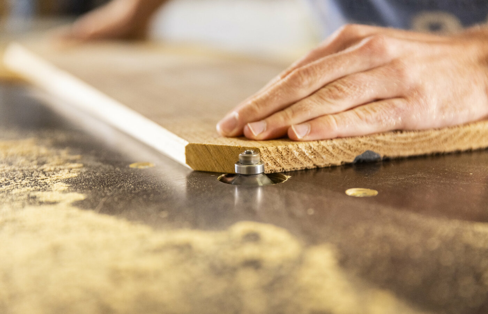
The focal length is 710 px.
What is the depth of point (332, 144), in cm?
33.6
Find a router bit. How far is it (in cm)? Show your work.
Position in the image: (250, 170)
Opposite edges: (241, 152), (258, 185)
Size in pixels = √((258 − 241)² + (185 − 152)²) = 37 px
Actual size ≈ 1.6 cm
Distance = focal length × actual size / size in pixels = 710 × 1.6 / 37 = 30.7 cm
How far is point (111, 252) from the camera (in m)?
0.255
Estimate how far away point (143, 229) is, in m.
0.269
